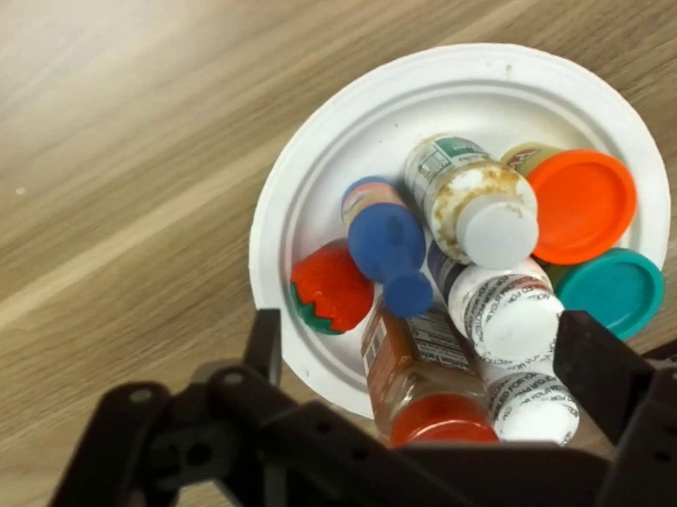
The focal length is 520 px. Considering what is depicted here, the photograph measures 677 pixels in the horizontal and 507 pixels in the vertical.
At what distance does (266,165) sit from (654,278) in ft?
0.630

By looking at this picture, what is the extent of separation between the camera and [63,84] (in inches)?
9.70

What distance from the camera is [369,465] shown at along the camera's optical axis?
8.2cm

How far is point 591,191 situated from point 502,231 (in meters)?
0.067

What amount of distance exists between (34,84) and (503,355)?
25.1cm

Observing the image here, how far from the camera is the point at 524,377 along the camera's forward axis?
9.47 inches

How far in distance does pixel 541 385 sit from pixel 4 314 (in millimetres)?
293

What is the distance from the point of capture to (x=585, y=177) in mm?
223

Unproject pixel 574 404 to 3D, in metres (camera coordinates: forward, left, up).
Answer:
(0.237, -0.107, -0.069)

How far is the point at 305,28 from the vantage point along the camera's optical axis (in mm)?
242

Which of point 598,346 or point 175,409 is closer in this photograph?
point 175,409

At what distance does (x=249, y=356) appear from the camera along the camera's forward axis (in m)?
0.127

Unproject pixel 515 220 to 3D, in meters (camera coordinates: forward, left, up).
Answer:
(0.183, -0.062, 0.012)

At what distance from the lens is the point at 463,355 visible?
25.2 cm

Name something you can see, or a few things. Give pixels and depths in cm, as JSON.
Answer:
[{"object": "upright blue bottle", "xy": [384, 239], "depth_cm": 21.4}, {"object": "red plushy", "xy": [335, 288], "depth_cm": 24.9}]

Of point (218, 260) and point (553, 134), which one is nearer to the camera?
point (553, 134)

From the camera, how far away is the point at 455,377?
228 mm

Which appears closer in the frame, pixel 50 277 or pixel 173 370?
pixel 50 277
